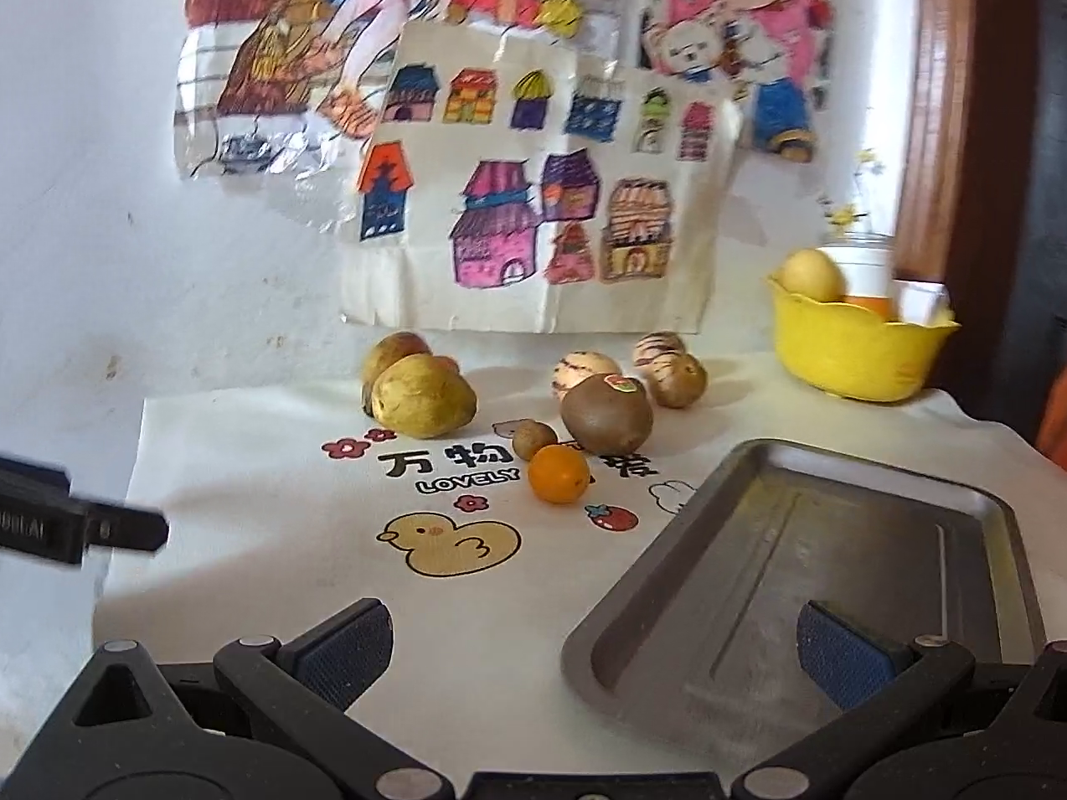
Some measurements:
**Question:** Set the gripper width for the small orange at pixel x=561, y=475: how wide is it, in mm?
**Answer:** roughly 34mm

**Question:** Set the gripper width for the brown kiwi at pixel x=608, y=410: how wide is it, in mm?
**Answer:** roughly 60mm

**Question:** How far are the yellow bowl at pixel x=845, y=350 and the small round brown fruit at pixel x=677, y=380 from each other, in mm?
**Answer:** roughly 175mm

